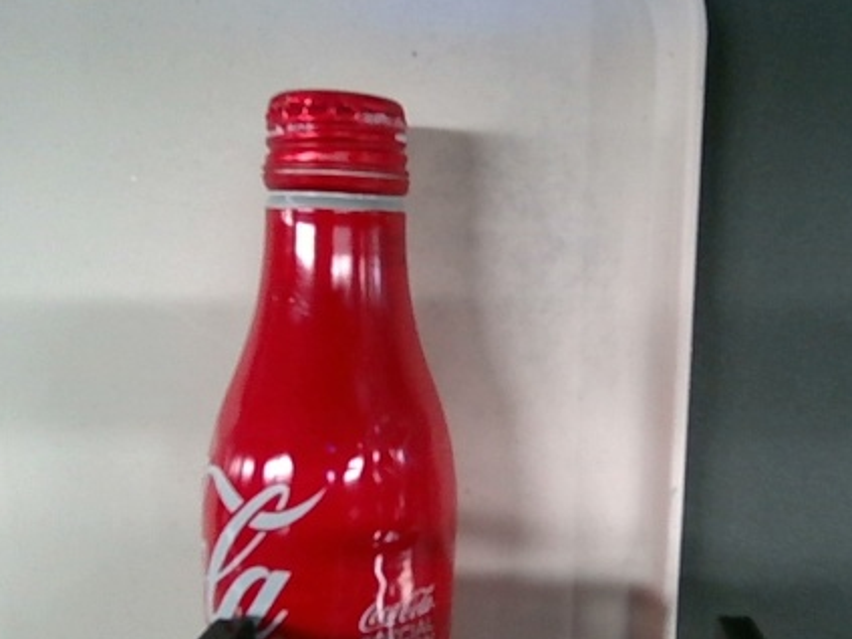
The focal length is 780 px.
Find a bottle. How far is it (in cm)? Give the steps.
Location: (329, 500)
Edges: (208, 469), (452, 469)
Span in the image = 452 - 208 = 244 px
Physical span ≈ 4.7 cm
Distance from the camera = focal length · physical span / span in the image = 780 · 4.7 / 244 = 15.0 cm
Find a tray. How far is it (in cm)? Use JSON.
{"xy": [83, 43], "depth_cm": 18.5}
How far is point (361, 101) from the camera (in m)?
0.14
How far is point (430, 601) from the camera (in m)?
0.16
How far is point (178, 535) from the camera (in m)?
0.20
